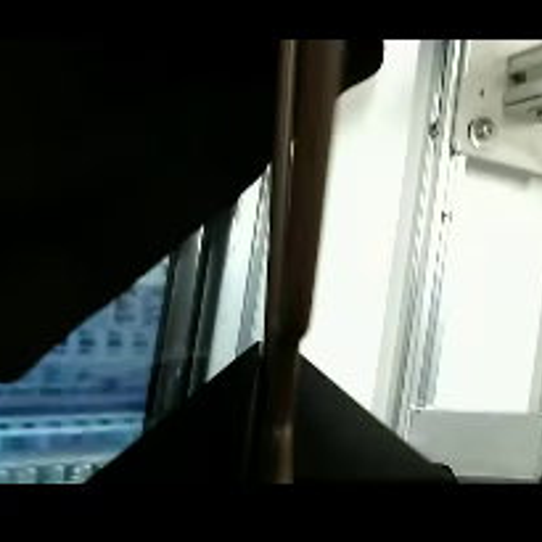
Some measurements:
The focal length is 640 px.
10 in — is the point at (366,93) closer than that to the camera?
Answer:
No
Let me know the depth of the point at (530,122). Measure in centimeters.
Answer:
Around 39.8 cm.
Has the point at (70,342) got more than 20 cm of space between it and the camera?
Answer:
Yes
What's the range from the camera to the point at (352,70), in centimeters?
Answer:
Close to 35.6 cm.
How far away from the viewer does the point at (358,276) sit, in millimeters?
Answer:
Close to 374 mm.
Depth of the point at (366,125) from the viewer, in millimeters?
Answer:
I'd say 374 mm.
